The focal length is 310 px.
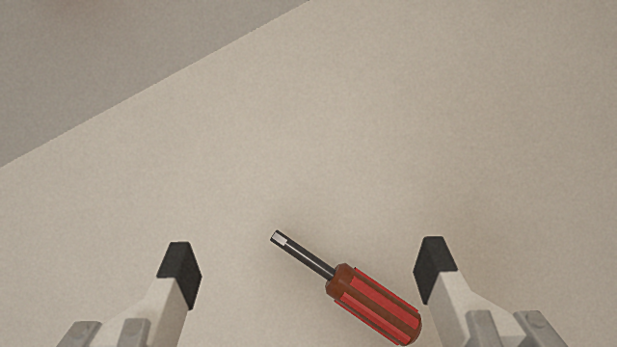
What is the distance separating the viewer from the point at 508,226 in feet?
0.79

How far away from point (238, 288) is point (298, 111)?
13.8cm

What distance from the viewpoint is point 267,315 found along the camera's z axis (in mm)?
211

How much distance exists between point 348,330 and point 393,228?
3.02 inches

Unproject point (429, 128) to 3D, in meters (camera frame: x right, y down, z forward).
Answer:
(0.098, -0.036, 0.254)

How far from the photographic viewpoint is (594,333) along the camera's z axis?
22.5 cm

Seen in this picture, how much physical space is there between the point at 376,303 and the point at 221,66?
0.21m

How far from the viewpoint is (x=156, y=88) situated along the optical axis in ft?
0.80

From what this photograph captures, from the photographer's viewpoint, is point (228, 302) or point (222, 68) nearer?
point (228, 302)

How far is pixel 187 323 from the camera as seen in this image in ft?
0.68

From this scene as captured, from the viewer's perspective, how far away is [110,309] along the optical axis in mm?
204

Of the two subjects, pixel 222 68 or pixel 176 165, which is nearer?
pixel 176 165

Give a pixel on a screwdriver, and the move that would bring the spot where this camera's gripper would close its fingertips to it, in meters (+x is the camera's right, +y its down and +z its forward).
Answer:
(361, 295), offset (0.033, 0.044, 0.075)

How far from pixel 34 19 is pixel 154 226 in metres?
1.58

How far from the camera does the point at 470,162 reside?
0.25 m

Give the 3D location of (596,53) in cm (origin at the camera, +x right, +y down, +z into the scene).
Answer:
(26.2, -10.9, 28.6)

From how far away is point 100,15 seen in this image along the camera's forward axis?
1.29 m

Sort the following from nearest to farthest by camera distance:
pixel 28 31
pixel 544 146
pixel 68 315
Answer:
1. pixel 68 315
2. pixel 544 146
3. pixel 28 31
